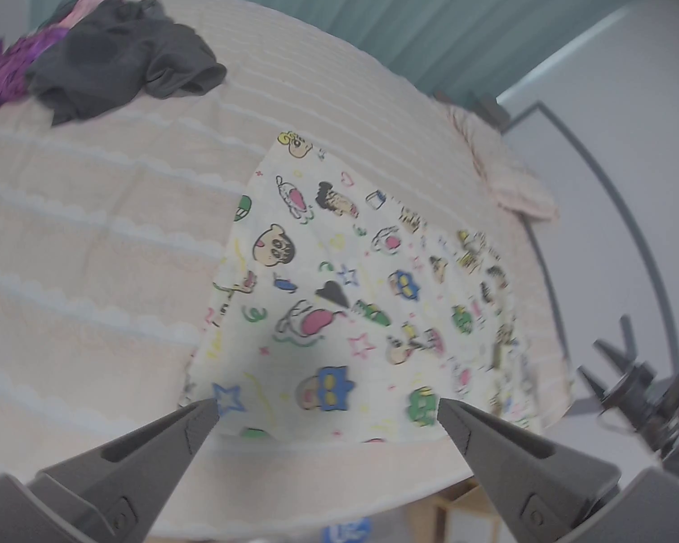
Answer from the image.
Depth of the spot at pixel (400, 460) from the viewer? In camera coordinates, the spot at pixel (400, 460) has a depth of 19.1 cm.
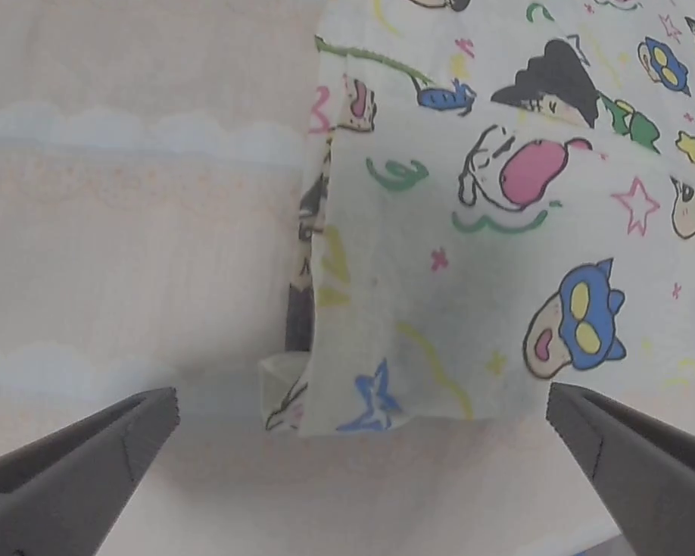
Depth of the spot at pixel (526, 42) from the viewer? In camera coordinates, the spot at pixel (526, 42) has a depth of 14.3 cm.
